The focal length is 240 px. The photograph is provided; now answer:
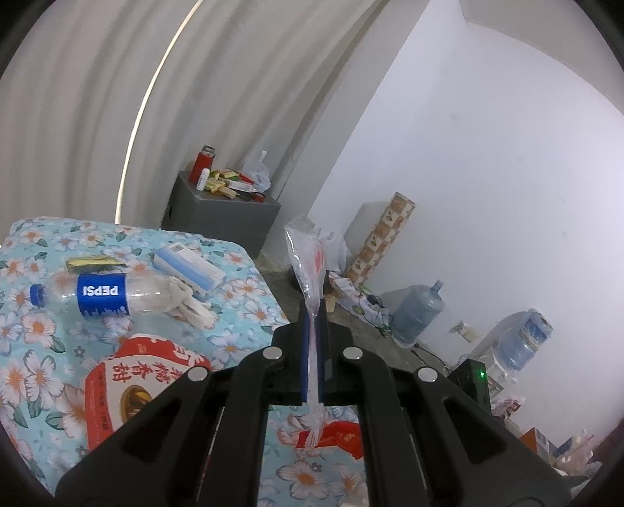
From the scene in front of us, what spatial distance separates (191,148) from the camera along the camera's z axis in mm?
1052

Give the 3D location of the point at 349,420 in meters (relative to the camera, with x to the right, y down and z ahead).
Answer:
(0.060, 0.285, 0.322)

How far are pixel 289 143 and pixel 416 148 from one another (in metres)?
0.936

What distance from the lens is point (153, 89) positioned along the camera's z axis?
0.654 metres

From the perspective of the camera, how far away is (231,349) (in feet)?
1.101

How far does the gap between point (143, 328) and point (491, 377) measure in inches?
68.68

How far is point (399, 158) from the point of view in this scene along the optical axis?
65.27 inches

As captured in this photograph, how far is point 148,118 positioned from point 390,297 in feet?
6.151

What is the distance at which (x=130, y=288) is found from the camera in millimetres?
247

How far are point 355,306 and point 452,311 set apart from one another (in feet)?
2.349

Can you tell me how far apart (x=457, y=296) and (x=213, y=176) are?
1.700 meters

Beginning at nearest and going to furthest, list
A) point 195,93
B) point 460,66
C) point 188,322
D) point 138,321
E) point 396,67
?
point 138,321 < point 188,322 < point 195,93 < point 396,67 < point 460,66

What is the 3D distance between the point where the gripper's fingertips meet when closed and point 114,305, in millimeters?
278

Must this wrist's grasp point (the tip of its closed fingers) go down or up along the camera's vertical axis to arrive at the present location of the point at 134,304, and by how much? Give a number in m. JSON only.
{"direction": "down", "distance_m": 0.040}

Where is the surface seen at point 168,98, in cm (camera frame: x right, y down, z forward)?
(-61.8, -63.8, 73.3)

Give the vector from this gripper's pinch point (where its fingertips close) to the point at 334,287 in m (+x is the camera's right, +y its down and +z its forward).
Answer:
(0.134, 0.212, 1.380)

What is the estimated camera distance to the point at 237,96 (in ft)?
3.449

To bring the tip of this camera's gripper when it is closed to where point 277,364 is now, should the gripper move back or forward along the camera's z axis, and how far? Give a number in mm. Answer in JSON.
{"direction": "back", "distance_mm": 55}

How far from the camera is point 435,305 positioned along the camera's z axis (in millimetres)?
1383

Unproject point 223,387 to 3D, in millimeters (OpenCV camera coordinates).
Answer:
(-30, 46, 67)

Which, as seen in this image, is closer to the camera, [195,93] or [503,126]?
[195,93]

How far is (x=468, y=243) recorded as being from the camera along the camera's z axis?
1.400 meters

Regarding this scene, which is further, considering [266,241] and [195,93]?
[266,241]

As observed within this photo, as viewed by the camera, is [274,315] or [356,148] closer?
[274,315]

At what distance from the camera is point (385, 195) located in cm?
174.3

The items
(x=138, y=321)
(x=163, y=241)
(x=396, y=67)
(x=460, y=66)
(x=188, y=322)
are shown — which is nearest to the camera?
(x=138, y=321)

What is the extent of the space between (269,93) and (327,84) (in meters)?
0.424
